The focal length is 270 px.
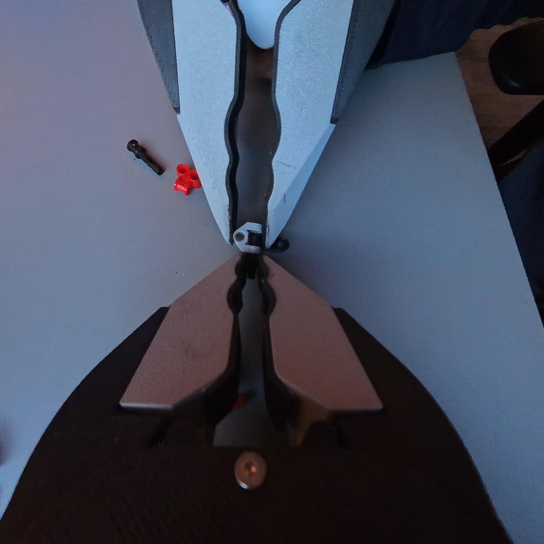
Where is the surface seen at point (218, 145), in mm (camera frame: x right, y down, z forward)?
(-24, -56, 120)

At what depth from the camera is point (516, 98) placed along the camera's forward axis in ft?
4.45

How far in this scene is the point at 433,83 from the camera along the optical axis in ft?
0.74

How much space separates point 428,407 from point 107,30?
0.882ft

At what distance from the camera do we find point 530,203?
0.22 m

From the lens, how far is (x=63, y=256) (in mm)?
135

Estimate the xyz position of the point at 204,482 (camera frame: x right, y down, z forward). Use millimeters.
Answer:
(-12, 38, 46)

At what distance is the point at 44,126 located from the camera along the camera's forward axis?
152 millimetres

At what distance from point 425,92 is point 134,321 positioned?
26.4 cm

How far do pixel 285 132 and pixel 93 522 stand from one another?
130 mm

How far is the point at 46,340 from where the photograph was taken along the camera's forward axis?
0.401 feet

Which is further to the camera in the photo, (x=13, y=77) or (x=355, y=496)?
(x=13, y=77)

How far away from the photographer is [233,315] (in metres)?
0.09

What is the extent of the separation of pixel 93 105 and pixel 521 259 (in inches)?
12.28

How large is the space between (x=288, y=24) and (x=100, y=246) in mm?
130

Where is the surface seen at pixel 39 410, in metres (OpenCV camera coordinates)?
(-0.108, 0.064, 0.114)

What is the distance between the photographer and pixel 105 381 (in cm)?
6.6

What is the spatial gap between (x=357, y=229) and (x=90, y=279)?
0.517ft

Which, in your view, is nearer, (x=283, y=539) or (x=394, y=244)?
(x=283, y=539)

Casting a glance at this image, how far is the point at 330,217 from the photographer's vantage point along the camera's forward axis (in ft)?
0.57

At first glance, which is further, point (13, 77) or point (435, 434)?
point (13, 77)
